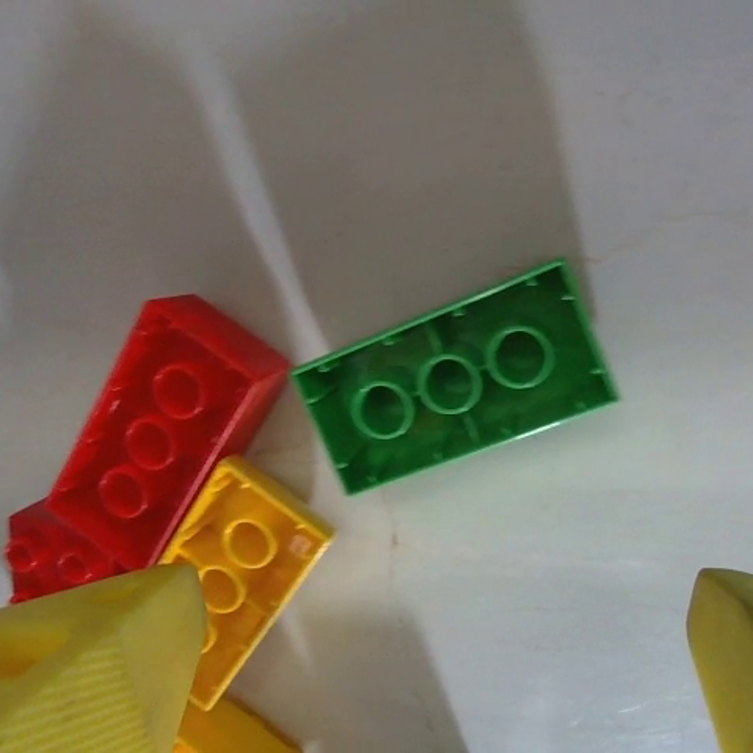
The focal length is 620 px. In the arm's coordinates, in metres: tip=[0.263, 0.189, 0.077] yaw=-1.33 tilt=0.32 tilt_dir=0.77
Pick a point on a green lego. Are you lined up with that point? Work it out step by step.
Green lego: pixel (502, 364)
Going straight down, the gripper lands at: (489, 463)
Gap right in the image: about 0.004 m
Gap up in the image: about 0.029 m
Image right, in the arm's axes = (cos(yaw), sin(yaw)) = (cos(-1.33), sin(-1.33)) = (0.238, -0.971)
Image up, in the arm's axes = (-sin(yaw), cos(yaw)) = (0.971, 0.238)
Move = gap right * image right + gap up * image up = 0.004 * (0.238, -0.971) + 0.029 * (0.971, 0.238) = (0.029, 0.003) m
Target = tip + move = (0.263, 0.189) + (0.029, 0.003) = (0.292, 0.192) m
Length of the move = sqrt(0.029^2 + 0.003^2) = 0.029 m
Lined up (within 0.02 m)? 0.029 >= 0.02, so no
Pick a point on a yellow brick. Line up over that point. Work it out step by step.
Yellow brick: pixel (251, 542)
Going straight down, the gripper lands at: (489, 463)
Gap right in the image: about -0.055 m
Gap up in the image: about -0.016 m
Image right, in the arm's axes = (cos(yaw), sin(yaw)) = (cos(-1.33), sin(-1.33)) = (0.238, -0.971)
Image up, in the arm's axes = (-sin(yaw), cos(yaw)) = (0.971, 0.238)
Move = gap right * image right + gap up * image up = -0.055 * (0.238, -0.971) + (-0.016) * (0.971, 0.238) = (-0.029, 0.050) m
Target = tip + move = (0.263, 0.189) + (-0.029, 0.050) = (0.234, 0.239) m
Length of the move = sqrt((-0.029)^2 + 0.050^2) = 0.058 m
Lined up already (within 0.02 m)? 0.058 >= 0.02, so no
